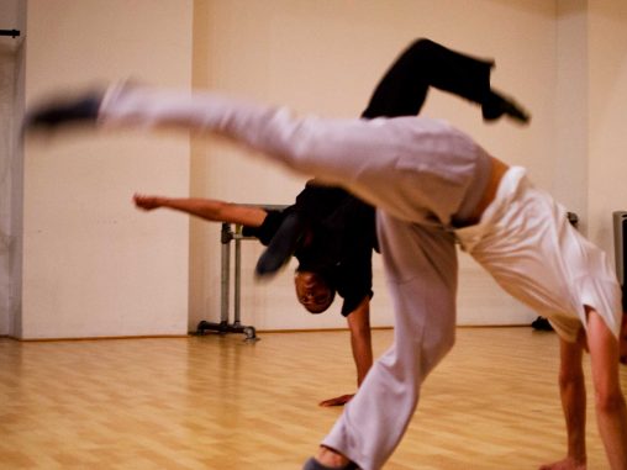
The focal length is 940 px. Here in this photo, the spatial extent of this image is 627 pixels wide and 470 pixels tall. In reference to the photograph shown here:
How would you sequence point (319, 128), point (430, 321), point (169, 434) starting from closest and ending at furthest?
1. point (319, 128)
2. point (430, 321)
3. point (169, 434)

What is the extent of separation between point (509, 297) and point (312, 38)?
3.18m

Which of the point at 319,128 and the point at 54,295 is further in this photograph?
the point at 54,295

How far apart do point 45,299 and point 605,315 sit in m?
5.82

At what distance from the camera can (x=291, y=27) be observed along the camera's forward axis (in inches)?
329

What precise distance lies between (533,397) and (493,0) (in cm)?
575

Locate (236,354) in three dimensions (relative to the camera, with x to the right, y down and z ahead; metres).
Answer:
(-0.52, 0.81, 6.38)

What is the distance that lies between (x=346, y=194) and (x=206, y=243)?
4.80 m

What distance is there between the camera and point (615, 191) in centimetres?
928

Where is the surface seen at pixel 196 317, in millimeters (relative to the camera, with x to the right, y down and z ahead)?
(-993, 704, 8017)

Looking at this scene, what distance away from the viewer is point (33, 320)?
7.32 metres

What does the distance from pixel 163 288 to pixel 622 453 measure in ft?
18.8

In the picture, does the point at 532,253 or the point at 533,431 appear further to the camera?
the point at 533,431

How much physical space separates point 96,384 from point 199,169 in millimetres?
3354

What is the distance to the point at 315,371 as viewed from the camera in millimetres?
5466

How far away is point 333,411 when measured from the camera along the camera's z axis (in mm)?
4054

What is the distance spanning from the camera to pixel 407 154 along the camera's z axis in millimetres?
2052

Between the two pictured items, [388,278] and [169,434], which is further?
[169,434]

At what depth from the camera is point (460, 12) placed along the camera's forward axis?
9.07 metres

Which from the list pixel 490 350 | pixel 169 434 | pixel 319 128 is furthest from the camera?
pixel 490 350

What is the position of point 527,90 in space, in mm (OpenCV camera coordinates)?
(2162, -1458, 9415)

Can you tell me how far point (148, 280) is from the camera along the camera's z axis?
7.63 metres

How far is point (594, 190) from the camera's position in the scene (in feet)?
30.0
